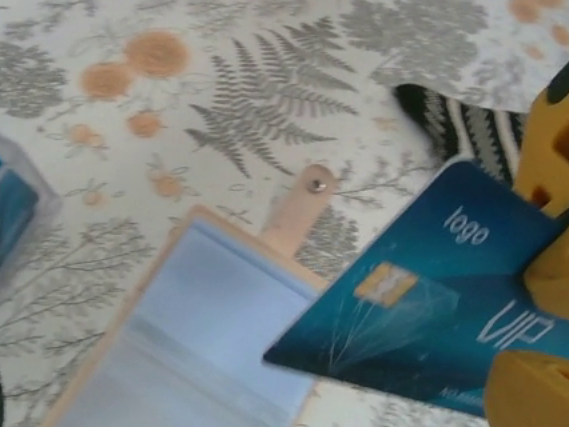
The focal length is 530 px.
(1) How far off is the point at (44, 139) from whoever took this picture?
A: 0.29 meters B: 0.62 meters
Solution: A
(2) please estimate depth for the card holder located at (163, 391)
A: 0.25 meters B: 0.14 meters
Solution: A
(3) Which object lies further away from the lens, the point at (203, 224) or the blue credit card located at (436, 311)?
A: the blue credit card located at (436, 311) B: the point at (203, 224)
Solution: B
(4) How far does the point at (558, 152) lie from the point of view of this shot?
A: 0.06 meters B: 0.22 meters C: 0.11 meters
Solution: C
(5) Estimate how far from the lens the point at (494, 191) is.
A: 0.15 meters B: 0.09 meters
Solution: B
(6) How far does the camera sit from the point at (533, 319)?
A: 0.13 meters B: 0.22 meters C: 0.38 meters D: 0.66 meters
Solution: A
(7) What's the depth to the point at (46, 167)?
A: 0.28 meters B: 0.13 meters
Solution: A
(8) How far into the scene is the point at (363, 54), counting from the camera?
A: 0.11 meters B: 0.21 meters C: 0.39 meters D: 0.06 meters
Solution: C
